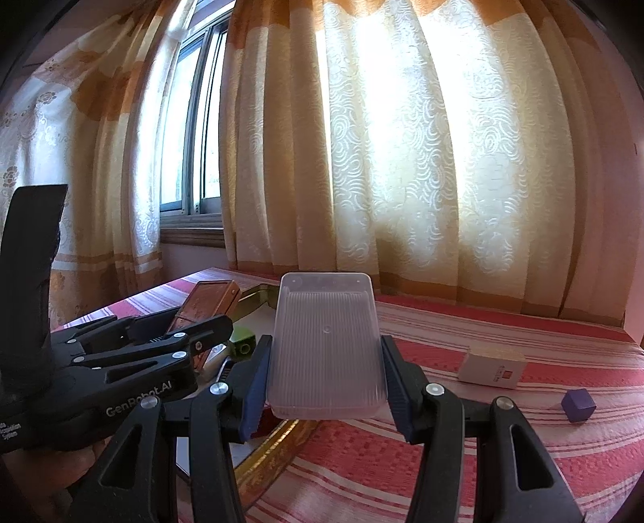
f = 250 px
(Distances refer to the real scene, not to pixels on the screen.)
### Any idea how far the spot at pixel (145, 119) is from the spot at pixel (160, 315)? Round it. Spell it out.
ninety-five centimetres

### Based on this photo, what's the distance between the spot at pixel (181, 360) and the spot at pixel (288, 177)? Round it. Spell it out.
forty-nine centimetres

### Distance of the spot at pixel (181, 360) from the lens? Round it. Spell it out.
nine centimetres

### Given the spot at pixel (283, 232) and the spot at pixel (160, 315), return the one farther from the camera.
the spot at pixel (283, 232)

### Farther one, the spot at pixel (514, 318) or the spot at pixel (351, 339)?
the spot at pixel (514, 318)

### Depth reading at the spot at pixel (288, 177)? Round it. Spell it out.
fifty-one centimetres

